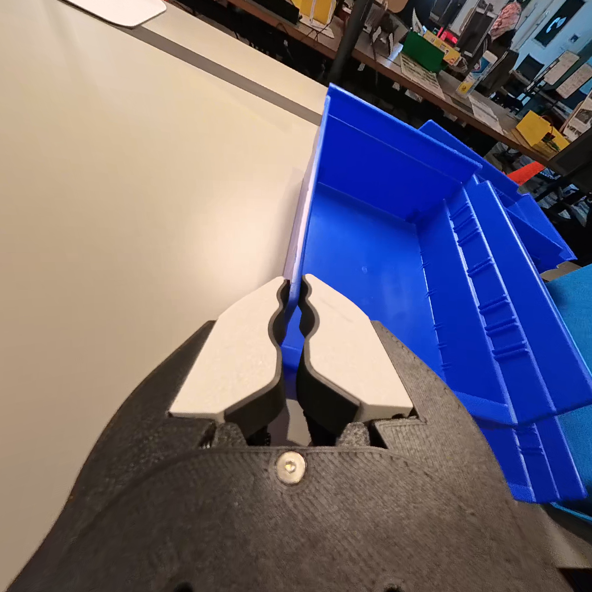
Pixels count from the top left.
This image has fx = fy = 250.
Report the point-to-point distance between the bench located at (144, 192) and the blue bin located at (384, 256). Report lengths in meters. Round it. 0.28
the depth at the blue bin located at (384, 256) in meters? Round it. 0.32
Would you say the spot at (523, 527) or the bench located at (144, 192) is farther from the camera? spot at (523, 527)
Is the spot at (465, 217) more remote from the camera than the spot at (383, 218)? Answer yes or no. no
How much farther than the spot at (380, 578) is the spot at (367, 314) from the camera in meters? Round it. 0.22
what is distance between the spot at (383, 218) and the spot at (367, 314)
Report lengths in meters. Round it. 0.18
